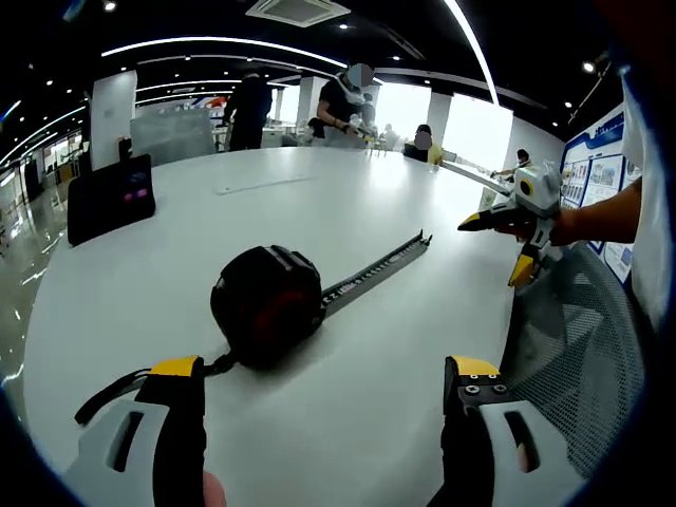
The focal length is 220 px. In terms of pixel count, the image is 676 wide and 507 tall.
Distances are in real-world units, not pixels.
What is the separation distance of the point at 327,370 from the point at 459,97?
6131 mm

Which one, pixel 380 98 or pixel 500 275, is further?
pixel 380 98

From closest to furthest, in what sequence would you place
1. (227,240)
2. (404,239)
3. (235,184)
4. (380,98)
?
(227,240) → (404,239) → (235,184) → (380,98)

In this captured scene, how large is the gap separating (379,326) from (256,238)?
0.225 meters

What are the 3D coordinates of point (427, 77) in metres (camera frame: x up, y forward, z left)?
(4.509, 3.877, -2.394)

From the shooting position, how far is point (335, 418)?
0.457 feet

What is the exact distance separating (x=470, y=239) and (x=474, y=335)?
0.321 metres

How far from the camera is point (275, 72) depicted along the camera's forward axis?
457.0 centimetres

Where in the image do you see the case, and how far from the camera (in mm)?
[266,305], 130 mm

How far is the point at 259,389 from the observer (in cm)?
15.1

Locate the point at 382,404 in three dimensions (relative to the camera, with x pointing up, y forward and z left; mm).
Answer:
(-122, 152, -42)

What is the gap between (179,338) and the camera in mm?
169

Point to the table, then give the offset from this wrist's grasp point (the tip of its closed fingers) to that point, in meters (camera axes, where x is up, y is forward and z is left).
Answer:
(359, 201), offset (0.194, 0.417, -0.064)

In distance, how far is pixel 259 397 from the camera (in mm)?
144

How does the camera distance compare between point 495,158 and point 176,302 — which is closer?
point 176,302

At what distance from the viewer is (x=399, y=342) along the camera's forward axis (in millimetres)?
208

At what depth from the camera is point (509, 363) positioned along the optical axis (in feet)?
0.597

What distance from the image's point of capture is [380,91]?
487.9 centimetres

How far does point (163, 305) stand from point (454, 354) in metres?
0.325
